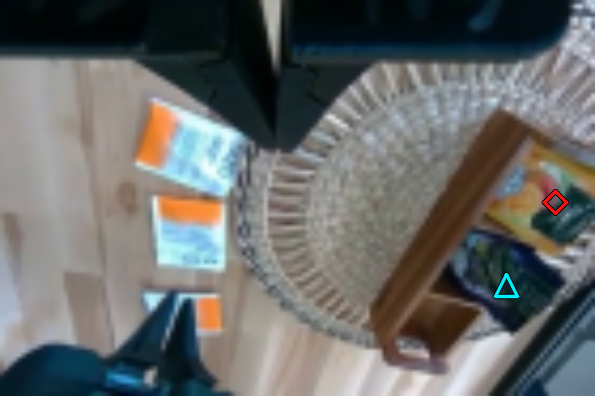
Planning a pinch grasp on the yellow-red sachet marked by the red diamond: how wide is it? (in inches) 2.5 inches
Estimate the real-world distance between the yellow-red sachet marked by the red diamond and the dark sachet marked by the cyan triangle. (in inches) 2.8 inches
